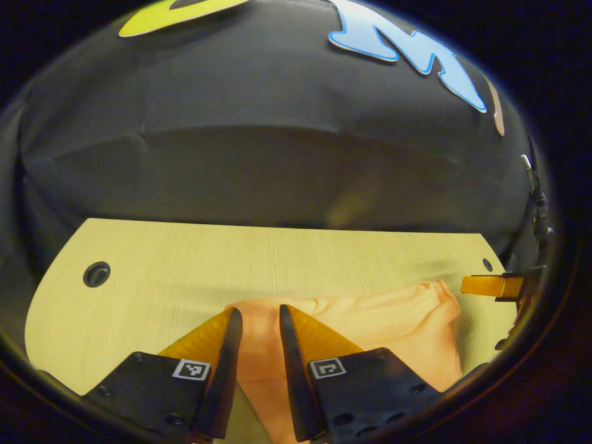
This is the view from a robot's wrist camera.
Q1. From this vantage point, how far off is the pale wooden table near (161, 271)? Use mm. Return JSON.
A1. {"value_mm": 241}

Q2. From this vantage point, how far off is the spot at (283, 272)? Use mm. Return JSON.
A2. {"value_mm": 287}

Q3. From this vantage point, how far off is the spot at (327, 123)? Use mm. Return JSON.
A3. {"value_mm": 280}

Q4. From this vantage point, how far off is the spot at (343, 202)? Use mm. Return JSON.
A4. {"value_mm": 376}

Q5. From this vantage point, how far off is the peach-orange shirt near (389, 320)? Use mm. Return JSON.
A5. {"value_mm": 220}

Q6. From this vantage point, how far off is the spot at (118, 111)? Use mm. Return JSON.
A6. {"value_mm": 186}

